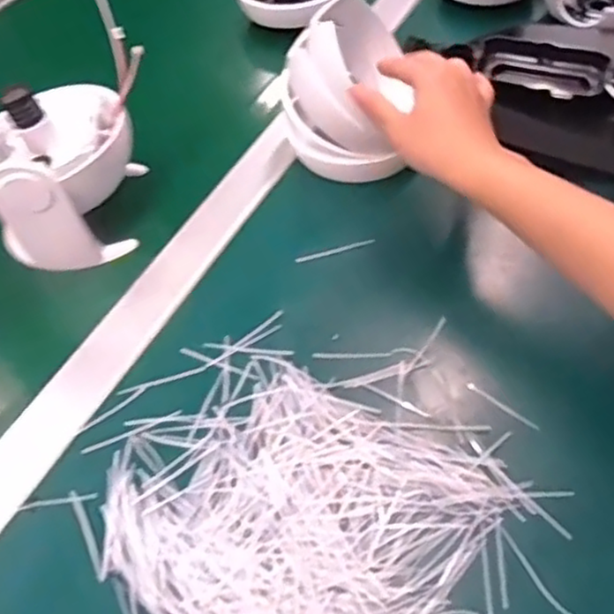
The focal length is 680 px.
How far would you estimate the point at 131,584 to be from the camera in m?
0.369

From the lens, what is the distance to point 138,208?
1413 millimetres

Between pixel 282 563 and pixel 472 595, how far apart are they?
0.312ft

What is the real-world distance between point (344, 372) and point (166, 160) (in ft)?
3.670

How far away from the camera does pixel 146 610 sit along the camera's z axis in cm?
36.1

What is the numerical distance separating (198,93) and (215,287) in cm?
106.9

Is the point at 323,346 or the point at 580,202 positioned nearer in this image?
the point at 580,202

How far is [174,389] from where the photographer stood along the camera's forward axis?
0.436 meters

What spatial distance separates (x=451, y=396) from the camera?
40.8cm

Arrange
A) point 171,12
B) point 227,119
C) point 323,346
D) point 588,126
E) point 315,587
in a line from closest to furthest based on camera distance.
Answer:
1. point 315,587
2. point 323,346
3. point 588,126
4. point 171,12
5. point 227,119

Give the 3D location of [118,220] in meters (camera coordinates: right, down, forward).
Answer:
(-0.375, -0.175, 1.381)

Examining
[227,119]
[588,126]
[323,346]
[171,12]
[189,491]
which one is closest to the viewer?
[189,491]

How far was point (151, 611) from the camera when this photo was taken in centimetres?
36.0

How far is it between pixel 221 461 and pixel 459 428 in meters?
0.137

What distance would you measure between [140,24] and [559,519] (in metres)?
1.265

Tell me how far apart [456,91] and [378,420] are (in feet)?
0.680

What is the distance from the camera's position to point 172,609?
35.8 centimetres

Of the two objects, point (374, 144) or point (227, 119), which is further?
point (227, 119)

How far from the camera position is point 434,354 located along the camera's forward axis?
1.419 ft

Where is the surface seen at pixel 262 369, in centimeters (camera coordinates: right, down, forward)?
(-2.7, 3.8, 43.9)

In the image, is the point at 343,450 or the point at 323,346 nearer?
the point at 343,450

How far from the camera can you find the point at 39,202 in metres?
0.458

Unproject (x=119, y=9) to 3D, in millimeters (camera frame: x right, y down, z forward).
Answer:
(-363, -576, 1292)
